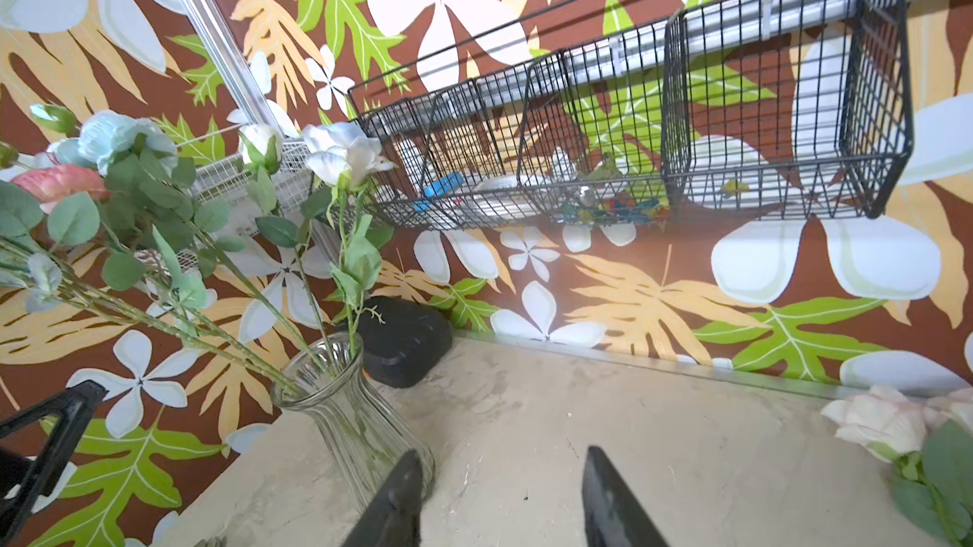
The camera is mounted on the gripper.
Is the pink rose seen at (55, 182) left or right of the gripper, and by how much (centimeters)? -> Lining my fingers up with the pink rose seen at (55, 182) takes a sideways move of 35.8 centimeters to the left.
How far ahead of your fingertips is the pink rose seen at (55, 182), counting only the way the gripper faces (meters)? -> The axial distance from the jaws to the pink rose seen at (55, 182) is 0.227 meters.
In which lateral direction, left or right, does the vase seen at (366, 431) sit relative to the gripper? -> Compared with the jaws, the vase seen at (366, 431) is off to the left.
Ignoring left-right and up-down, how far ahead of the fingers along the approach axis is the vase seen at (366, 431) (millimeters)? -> In the pointing direction, the distance still to close between the jaws and the vase seen at (366, 431) is 222 millimeters.
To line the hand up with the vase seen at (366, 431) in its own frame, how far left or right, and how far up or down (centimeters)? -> The alignment correction needed for the vase seen at (366, 431) in the end effector's frame is 14.8 centimeters to the left and 25.4 centimeters down.
